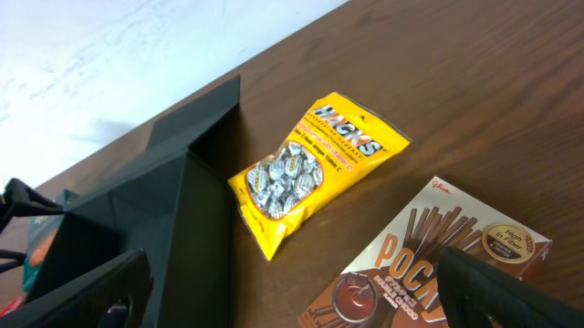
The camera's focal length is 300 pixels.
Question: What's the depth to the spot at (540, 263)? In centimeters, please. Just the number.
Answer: 17.6

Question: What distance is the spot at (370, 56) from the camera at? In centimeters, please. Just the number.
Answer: 37.0

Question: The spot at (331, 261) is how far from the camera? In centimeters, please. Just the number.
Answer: 24.7

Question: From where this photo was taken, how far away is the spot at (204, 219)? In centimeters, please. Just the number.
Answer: 28.3

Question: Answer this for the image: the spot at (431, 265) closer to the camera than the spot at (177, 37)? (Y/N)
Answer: Y

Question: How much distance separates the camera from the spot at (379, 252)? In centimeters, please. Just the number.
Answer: 20.9

